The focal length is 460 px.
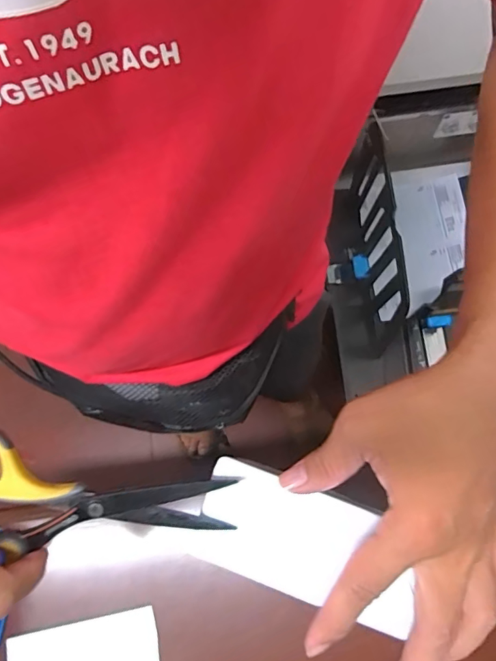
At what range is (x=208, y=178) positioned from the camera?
0.200 meters

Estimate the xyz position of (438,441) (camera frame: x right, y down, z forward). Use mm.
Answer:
(89, 52, 211)

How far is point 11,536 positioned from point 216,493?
11.0 cm

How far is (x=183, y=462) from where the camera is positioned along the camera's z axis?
1.201 m

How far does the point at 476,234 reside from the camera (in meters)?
0.254

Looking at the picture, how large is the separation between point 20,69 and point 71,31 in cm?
2.0

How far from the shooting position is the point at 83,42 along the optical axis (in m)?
0.151

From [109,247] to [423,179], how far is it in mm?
877

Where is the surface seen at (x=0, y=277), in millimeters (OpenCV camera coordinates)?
(-128, -27, 241)

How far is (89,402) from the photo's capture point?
43.3cm

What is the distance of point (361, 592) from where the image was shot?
0.220 metres

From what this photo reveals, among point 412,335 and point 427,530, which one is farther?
point 412,335

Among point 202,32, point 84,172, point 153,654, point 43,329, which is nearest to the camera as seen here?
point 202,32

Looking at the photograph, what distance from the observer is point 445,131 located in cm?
87.2

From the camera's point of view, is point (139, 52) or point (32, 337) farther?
point (32, 337)

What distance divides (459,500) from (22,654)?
43.4cm

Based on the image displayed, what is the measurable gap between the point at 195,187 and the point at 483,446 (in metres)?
0.179

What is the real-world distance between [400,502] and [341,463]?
38mm

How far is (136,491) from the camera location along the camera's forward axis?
0.252 m

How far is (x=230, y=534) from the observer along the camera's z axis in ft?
0.837

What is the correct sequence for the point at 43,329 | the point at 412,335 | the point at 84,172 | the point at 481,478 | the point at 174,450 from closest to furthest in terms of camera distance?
1. the point at 84,172
2. the point at 481,478
3. the point at 43,329
4. the point at 412,335
5. the point at 174,450

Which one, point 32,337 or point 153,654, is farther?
point 153,654

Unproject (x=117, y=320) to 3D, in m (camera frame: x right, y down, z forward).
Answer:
(-0.077, -0.005, 0.274)
